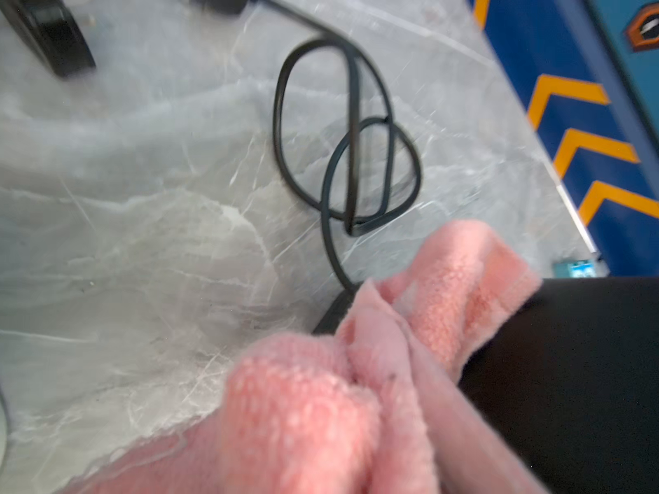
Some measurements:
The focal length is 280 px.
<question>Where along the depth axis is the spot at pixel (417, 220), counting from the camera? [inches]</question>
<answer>Roughly 10.4 inches.</answer>
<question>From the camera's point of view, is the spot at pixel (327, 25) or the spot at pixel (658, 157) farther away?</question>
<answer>The spot at pixel (658, 157).</answer>
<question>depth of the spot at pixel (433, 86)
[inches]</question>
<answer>Roughly 11.9 inches.</answer>
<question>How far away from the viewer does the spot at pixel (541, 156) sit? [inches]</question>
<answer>Roughly 14.3 inches.</answer>
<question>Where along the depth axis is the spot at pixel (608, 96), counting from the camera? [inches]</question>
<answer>Roughly 13.5 inches.</answer>
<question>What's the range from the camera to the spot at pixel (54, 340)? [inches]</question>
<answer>Roughly 6.3 inches.</answer>
